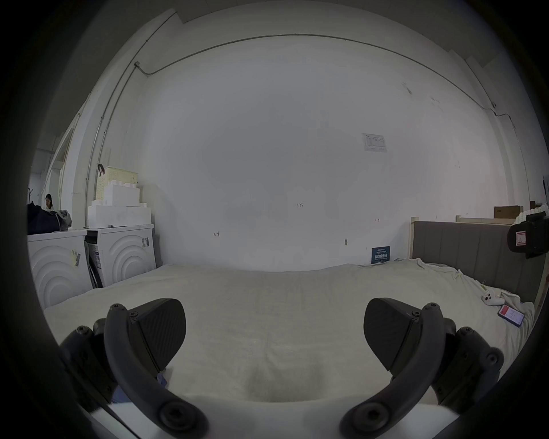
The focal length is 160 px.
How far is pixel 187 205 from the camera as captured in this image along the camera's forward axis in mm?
1245

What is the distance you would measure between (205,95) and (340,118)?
4.259 feet

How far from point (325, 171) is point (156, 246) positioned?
1.650 metres

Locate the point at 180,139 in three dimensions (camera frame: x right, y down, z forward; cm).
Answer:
(-88.2, -75.4, 123.6)

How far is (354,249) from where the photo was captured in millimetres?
1133

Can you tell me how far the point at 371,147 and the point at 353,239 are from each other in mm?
782

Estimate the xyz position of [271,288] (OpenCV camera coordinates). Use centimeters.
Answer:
(-1.7, 36.1, 80.5)

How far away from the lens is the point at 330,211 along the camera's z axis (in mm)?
1146

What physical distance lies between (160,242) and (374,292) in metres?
1.697

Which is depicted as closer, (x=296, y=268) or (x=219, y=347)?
(x=219, y=347)

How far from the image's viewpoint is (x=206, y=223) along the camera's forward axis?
1.230 m

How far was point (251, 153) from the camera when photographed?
118.3 cm

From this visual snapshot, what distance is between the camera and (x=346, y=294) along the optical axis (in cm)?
66.5

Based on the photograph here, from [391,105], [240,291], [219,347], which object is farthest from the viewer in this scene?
[391,105]

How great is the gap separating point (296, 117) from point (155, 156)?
4.561 feet

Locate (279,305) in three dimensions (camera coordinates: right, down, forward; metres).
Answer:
(0.019, 0.362, 0.626)

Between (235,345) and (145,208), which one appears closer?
(235,345)

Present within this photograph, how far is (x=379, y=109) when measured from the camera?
3.518 feet

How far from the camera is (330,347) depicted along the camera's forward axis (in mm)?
352

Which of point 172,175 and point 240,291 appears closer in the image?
point 240,291

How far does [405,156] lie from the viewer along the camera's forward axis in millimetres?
1070

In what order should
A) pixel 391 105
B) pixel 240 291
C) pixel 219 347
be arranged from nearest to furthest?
pixel 219 347 < pixel 240 291 < pixel 391 105

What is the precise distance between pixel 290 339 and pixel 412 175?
1.551m
